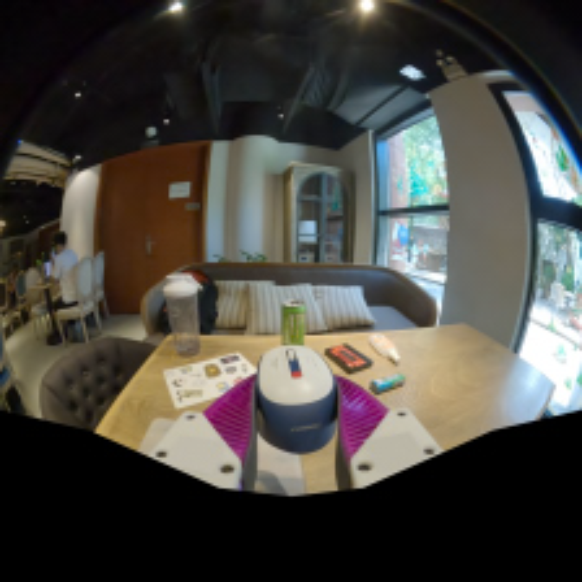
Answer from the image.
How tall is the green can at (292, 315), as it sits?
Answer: 15.2 cm.
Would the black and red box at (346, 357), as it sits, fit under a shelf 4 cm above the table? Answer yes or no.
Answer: Yes.
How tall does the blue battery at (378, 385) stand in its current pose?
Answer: 2.4 cm.
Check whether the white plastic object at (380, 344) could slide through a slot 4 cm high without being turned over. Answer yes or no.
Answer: Yes.
